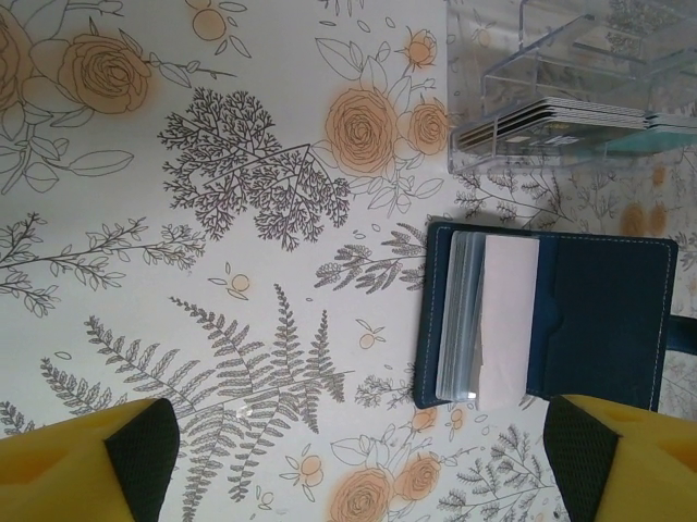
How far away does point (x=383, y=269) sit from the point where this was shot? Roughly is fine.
The depth is 9in.

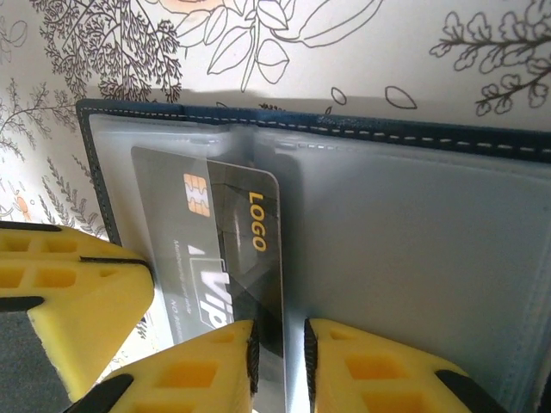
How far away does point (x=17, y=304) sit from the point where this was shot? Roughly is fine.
The depth is 3in.

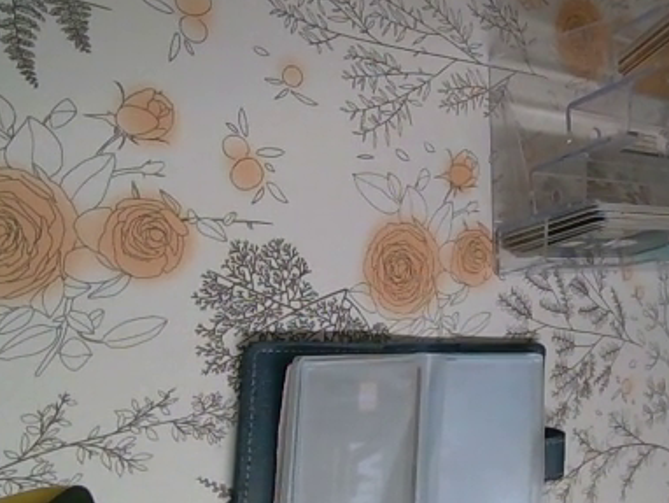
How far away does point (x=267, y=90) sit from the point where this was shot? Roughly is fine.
The depth is 10in.

